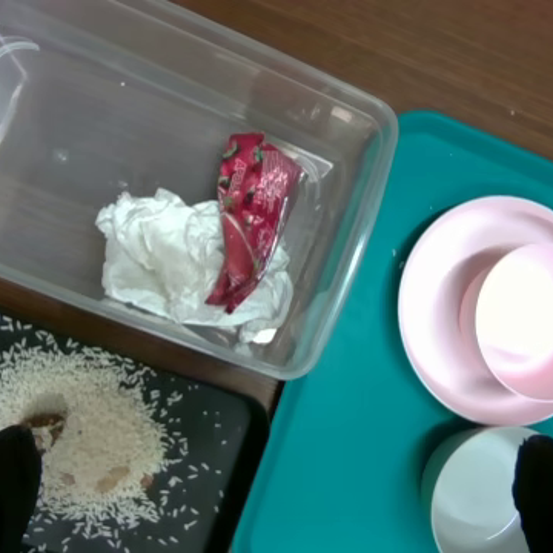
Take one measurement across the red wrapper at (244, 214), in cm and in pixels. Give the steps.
Physical size ≈ 12.2 cm
Edges: (213, 304), (269, 144)
Apparent size = √((269 − 213)² + (304 − 144)²) = 170 px
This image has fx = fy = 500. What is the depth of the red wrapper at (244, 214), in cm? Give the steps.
Depth = focal length × physical size / apparent size = 500 × 12.2 / 170 = 35.9 cm
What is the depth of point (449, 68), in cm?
43.4
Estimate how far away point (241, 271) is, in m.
0.34
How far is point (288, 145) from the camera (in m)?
0.40
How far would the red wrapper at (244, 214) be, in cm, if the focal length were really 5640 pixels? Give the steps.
Depth = focal length × physical size / apparent size = 5640 × 12.2 / 170 = 404.8 cm
